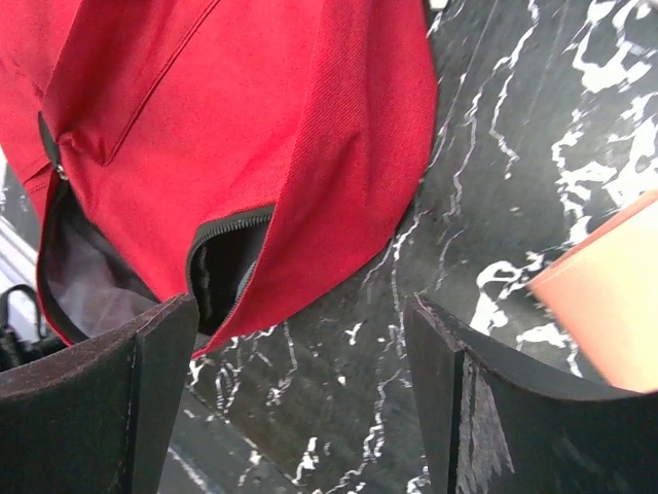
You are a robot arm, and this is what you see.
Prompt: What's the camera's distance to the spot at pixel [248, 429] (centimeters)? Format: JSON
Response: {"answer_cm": 35.0}

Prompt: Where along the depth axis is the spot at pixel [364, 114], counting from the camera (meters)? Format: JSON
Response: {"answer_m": 0.201}

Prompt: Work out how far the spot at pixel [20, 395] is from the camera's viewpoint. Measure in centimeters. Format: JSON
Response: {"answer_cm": 6.4}

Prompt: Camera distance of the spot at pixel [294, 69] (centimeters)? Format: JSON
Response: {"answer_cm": 25.4}

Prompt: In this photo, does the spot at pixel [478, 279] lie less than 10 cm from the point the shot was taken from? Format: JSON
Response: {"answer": false}

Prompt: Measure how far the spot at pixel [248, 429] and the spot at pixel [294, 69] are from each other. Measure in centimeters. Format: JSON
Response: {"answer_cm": 26.8}

